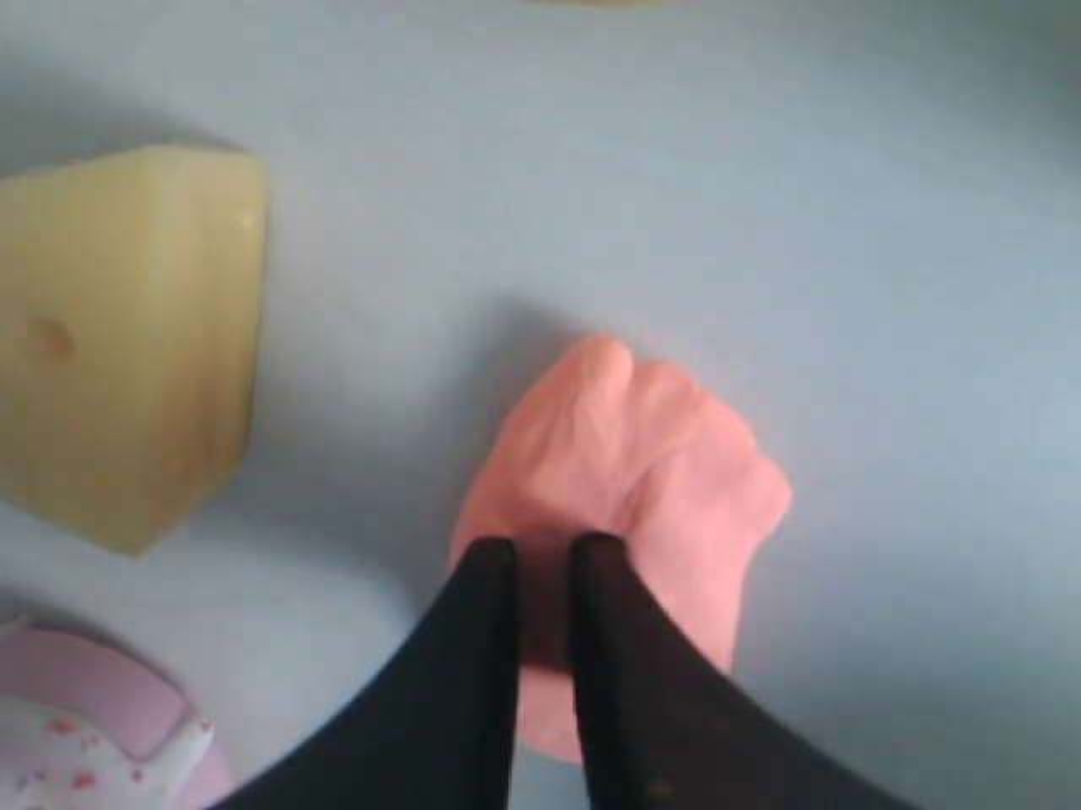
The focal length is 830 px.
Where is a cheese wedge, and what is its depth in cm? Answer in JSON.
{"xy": [132, 252], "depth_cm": 10.5}
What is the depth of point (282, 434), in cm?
14.4
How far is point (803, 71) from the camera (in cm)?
11.8
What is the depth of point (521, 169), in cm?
12.7
